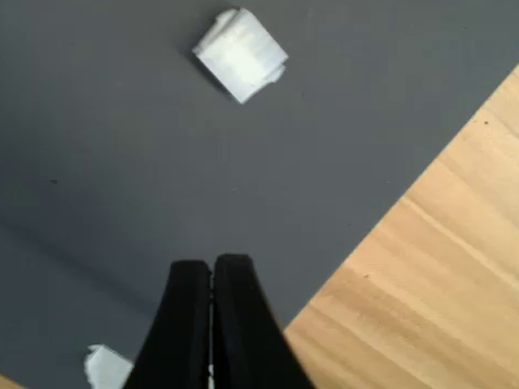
Query: Can I get the width of the small white terminal? Use mm. Number only.
Result: 30
Query: Work out how far the small white terminal is from the camera's viewpoint. Use mm. Number only.
Result: 234
